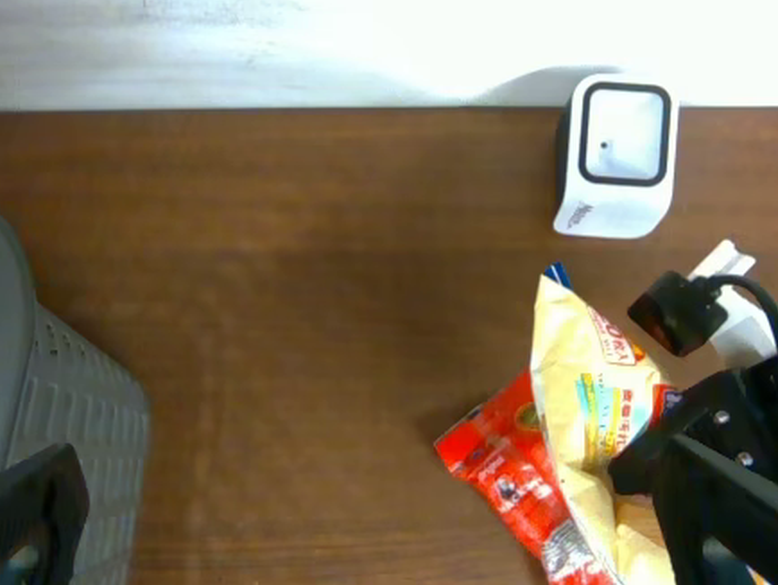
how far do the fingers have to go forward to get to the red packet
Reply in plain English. Looks like 10.8 inches.
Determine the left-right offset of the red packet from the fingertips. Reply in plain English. 3.7 inches right, more or less.
